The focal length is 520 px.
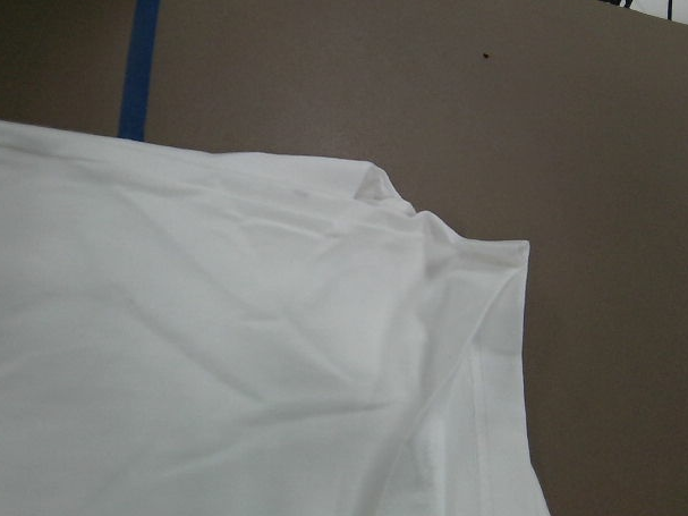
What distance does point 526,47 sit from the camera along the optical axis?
1.069ft

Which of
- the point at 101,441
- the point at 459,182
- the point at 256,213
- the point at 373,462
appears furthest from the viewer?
the point at 459,182

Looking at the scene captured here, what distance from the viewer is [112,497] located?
164mm

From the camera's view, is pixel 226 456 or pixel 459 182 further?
pixel 459 182

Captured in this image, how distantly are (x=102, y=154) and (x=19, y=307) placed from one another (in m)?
0.067

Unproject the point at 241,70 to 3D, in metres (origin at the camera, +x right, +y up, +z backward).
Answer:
(-0.048, 0.089, -0.249)

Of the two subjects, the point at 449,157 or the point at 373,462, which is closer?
the point at 373,462

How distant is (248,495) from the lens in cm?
17.6

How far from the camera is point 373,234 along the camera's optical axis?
0.768 ft

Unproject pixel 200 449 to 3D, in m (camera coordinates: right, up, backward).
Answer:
(-0.049, -0.065, -0.177)

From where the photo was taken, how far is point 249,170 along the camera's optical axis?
0.748 ft

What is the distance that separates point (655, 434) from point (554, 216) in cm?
11.4

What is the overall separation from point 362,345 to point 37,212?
13.1cm

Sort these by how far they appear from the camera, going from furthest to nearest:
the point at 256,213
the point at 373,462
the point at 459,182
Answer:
1. the point at 459,182
2. the point at 256,213
3. the point at 373,462

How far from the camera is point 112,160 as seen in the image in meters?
0.210

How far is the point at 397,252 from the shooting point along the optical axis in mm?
234

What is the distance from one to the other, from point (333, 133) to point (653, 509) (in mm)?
218

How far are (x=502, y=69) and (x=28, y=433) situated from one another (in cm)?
29.3

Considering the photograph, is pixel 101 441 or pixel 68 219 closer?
pixel 101 441

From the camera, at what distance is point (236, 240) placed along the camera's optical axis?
213 mm

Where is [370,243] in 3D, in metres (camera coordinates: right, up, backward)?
(0.012, 0.007, -0.232)

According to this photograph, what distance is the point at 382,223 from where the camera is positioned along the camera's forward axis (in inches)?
9.37

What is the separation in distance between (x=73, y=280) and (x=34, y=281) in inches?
0.47
